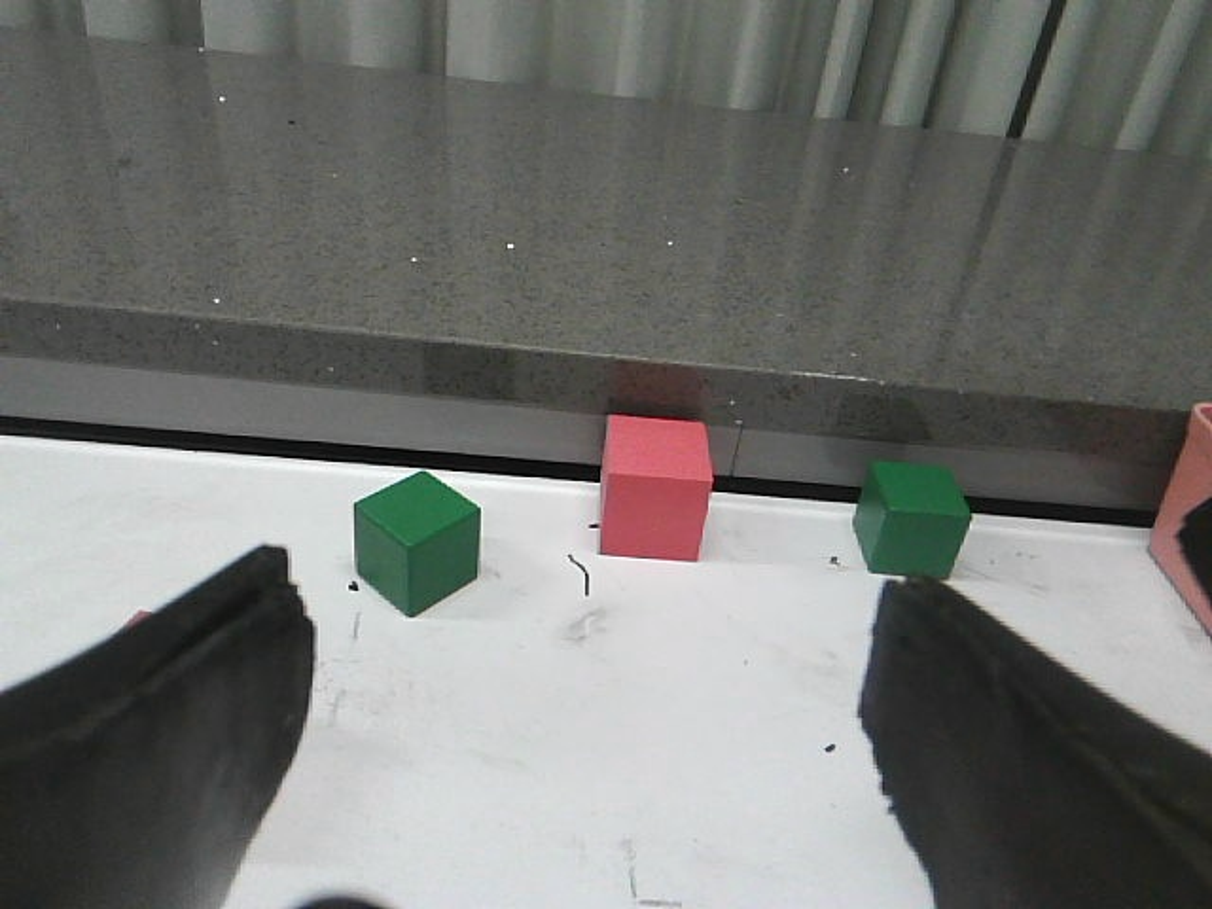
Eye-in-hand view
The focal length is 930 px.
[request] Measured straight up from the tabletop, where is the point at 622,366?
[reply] 8.6 cm
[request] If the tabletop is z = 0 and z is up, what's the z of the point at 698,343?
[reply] 9.3 cm
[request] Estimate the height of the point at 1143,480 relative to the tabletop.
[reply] 3.7 cm
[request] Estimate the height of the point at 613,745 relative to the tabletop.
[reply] 0.0 cm
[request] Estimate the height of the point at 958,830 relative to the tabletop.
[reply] 27.8 cm
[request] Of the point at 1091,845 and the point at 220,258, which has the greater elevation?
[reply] the point at 1091,845
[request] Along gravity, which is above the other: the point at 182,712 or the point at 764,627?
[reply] the point at 182,712
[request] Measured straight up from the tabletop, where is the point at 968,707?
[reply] 28.9 cm
